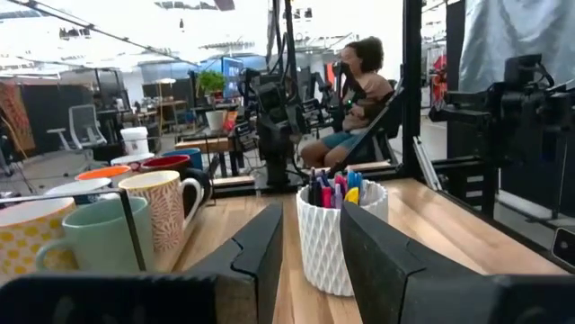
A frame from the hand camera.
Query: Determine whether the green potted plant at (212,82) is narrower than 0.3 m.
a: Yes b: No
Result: a
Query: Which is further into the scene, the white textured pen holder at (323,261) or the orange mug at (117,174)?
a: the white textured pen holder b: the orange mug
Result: b
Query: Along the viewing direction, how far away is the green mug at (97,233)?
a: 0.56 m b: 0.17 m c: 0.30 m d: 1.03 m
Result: c
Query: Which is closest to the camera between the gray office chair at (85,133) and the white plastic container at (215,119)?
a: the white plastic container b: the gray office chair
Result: a
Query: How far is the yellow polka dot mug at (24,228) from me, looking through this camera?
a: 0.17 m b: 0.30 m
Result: b
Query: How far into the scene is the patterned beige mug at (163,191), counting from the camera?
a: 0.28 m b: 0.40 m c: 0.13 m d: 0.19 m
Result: b
